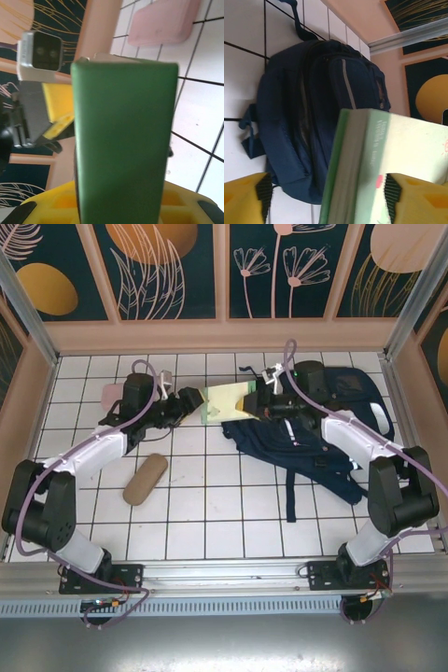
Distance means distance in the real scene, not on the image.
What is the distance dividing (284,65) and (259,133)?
0.098 metres

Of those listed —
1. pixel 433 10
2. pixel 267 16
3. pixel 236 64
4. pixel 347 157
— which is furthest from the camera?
pixel 433 10

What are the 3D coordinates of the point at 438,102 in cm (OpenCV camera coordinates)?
(36.3, -3.3, 68.2)

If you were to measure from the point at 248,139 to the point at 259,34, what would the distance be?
16.2 cm

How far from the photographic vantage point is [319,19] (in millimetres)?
443

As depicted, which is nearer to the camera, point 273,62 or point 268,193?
point 268,193

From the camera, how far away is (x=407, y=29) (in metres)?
0.713

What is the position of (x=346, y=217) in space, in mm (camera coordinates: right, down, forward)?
(5, 55, 97)

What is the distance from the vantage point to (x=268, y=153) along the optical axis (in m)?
0.233

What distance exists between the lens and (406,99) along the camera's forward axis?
735 millimetres

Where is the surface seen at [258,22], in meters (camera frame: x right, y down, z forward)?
(-0.120, -0.139, 0.285)

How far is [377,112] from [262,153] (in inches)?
7.99

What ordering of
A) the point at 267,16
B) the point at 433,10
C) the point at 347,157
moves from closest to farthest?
the point at 347,157
the point at 267,16
the point at 433,10

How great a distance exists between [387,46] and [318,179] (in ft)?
2.176

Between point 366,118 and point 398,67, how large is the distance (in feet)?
2.378

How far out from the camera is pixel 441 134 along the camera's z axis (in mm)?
151

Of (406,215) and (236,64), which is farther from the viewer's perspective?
(236,64)

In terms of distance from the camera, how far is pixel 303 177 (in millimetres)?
248

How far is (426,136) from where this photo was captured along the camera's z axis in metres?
0.135

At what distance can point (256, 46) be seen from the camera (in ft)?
0.905

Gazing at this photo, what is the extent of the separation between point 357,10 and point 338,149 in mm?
571

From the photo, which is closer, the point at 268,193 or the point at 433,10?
the point at 268,193

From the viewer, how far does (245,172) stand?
0.240 meters
